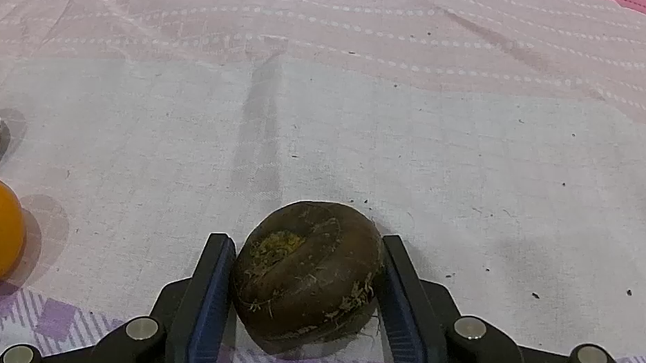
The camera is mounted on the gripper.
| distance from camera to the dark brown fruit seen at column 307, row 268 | 9.3 centimeters |
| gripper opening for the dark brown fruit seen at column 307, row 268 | 3.7 centimeters |
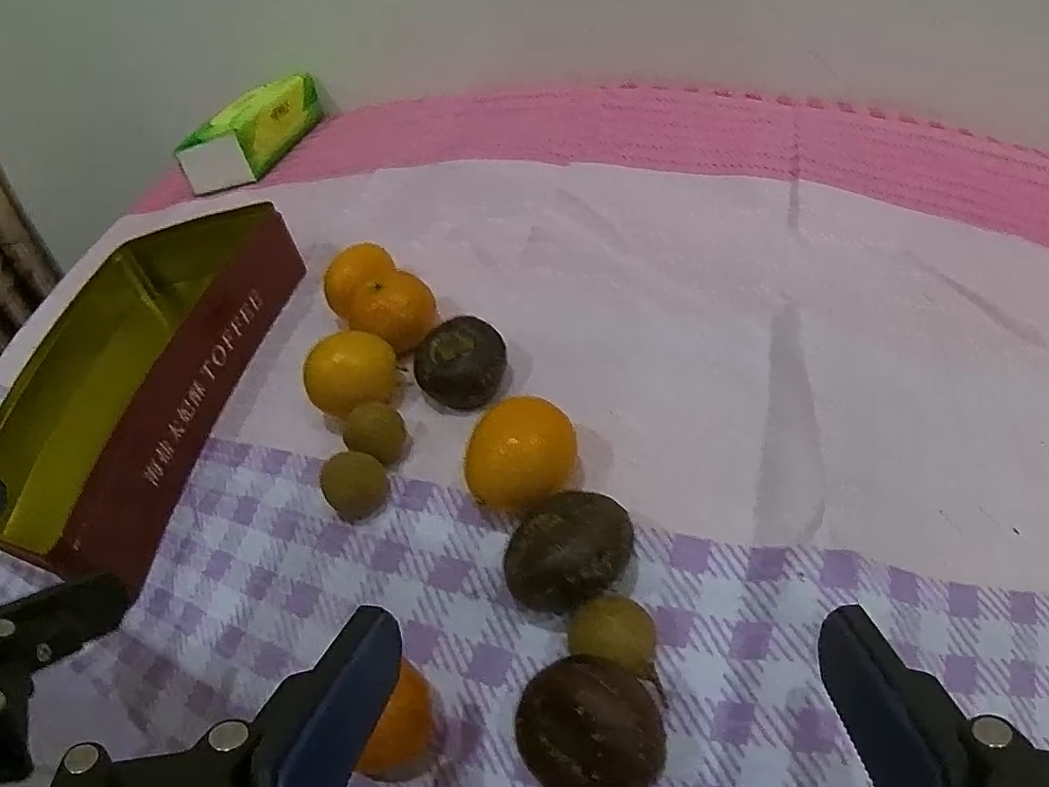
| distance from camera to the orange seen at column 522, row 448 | 17.7 centimeters |
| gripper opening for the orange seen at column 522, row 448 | 3.5 centimeters |
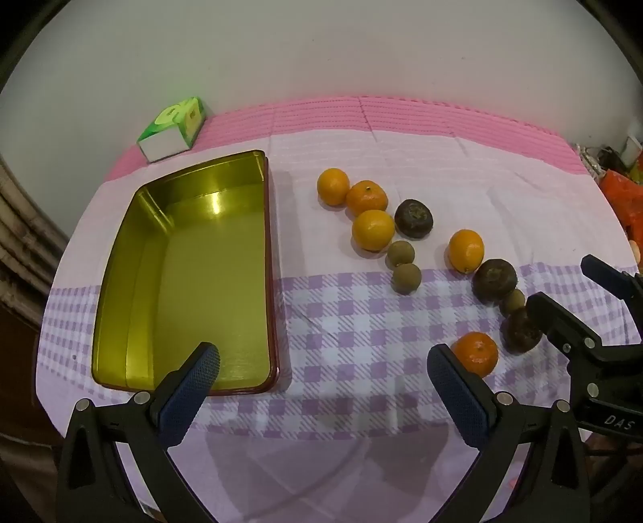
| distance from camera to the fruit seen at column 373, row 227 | 19.6 centimeters |
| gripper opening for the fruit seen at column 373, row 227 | 3.6 centimeters |
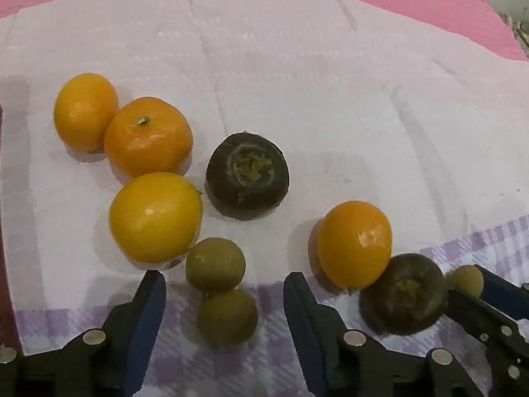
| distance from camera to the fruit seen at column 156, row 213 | 11.0 centimeters |
